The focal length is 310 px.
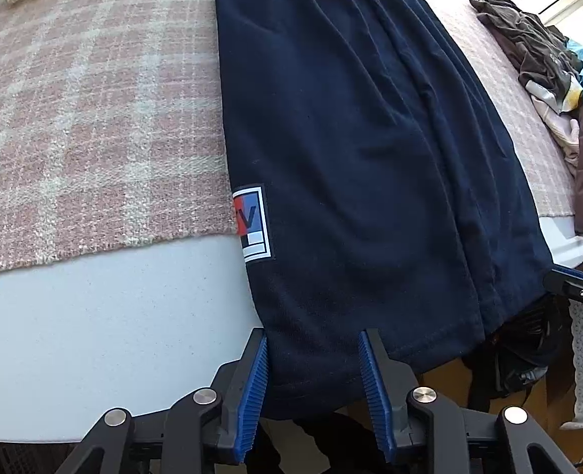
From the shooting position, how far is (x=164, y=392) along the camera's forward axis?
0.098m

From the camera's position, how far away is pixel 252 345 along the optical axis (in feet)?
0.348

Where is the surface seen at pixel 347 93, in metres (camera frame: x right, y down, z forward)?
(0.031, -0.083, 0.162)

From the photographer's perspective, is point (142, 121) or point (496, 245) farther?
point (496, 245)

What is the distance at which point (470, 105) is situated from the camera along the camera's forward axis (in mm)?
199

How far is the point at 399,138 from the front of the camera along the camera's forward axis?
6.34 inches

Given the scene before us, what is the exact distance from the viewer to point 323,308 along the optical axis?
0.407ft

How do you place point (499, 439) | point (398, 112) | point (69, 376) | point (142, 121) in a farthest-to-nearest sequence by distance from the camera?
point (398, 112)
point (142, 121)
point (69, 376)
point (499, 439)

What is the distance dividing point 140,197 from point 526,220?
0.263 metres

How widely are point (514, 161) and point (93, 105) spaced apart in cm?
30.5

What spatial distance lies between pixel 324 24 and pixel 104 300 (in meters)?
0.198

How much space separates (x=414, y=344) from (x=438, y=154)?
122 mm

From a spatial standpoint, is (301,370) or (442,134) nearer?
(301,370)

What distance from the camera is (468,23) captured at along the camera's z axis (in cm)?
33.5

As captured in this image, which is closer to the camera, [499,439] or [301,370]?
[499,439]

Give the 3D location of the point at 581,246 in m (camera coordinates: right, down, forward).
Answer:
(0.372, 0.006, 0.267)

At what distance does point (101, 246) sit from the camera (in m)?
0.105

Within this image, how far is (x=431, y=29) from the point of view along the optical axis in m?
0.239

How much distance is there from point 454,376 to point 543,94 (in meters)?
0.708

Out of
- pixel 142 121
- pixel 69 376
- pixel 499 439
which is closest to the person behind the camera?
pixel 499 439

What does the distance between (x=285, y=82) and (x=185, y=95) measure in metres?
0.051

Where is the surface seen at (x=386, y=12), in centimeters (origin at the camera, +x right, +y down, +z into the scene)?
(8.0, -20.6, 21.6)

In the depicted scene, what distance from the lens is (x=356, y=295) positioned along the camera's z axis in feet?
0.428
